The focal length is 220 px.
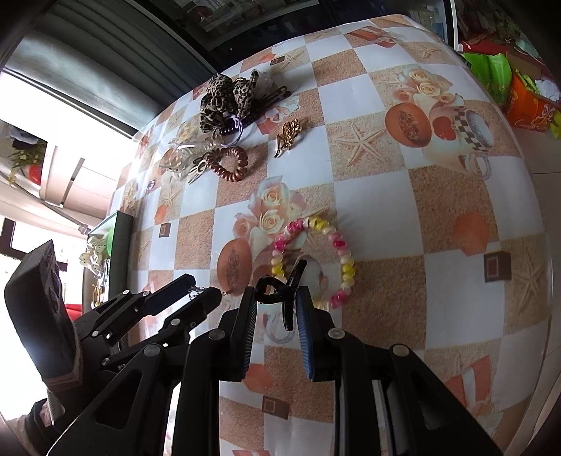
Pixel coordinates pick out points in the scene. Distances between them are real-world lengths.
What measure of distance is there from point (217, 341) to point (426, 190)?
161mm

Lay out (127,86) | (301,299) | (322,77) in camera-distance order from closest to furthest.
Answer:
(301,299) → (322,77) → (127,86)

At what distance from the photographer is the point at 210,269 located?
0.685ft

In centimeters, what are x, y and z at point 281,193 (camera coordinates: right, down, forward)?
(0.6, -4.1, 18.9)

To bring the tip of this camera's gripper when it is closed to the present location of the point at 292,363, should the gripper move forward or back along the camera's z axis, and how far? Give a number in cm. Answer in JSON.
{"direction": "forward", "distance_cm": 2.0}

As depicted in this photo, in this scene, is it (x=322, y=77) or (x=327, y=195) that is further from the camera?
(x=322, y=77)

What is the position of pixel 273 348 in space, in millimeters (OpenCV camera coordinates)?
(-1, 89, 159)

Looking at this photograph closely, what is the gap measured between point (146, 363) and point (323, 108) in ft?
0.790

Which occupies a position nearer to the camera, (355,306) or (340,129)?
(355,306)

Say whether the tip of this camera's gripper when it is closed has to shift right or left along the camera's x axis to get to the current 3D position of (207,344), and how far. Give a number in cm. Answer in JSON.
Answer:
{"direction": "left", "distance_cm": 2.6}

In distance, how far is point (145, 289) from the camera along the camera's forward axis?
0.262 m

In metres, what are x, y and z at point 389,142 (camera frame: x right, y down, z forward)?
(0.095, -0.080, 0.148)

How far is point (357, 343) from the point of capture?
6.9 cm

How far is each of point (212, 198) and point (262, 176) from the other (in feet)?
0.214

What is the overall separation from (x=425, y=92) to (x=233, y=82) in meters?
0.225

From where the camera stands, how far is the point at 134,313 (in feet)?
0.499

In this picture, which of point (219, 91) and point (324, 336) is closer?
point (324, 336)

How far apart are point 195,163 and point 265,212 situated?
0.146 m

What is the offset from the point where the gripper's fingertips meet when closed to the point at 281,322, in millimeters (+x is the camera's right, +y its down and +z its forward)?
(4, 29, 33)

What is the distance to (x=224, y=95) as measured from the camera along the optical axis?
213mm

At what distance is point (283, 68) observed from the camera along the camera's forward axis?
238 mm

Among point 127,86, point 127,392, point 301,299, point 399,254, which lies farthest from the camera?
point 127,86

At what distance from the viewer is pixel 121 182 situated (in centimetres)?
41.6

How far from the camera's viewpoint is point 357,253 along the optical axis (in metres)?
0.146

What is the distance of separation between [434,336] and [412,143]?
146mm

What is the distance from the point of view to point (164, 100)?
0.441m

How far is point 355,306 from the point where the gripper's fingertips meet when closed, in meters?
0.057
